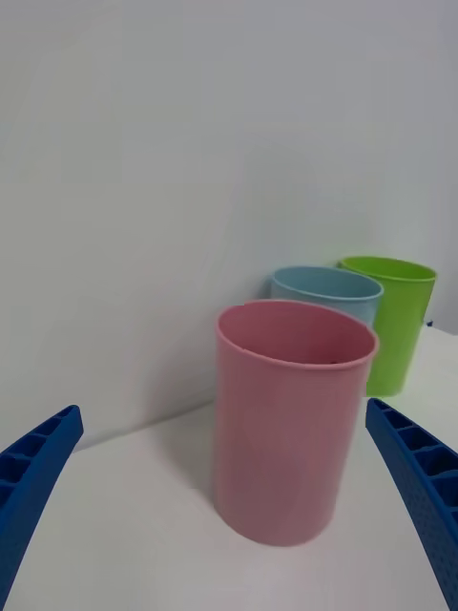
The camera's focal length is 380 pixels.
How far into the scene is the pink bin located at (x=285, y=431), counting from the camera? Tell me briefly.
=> It's roughly 13.3 inches from the lens.
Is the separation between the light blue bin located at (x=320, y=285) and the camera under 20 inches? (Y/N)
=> N.
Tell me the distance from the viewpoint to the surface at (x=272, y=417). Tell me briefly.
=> It's about 13.2 inches away.
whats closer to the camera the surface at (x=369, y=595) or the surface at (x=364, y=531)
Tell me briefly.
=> The surface at (x=369, y=595) is in front.
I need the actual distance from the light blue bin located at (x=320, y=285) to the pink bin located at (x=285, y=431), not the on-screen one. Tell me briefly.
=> I get 13.9 inches.
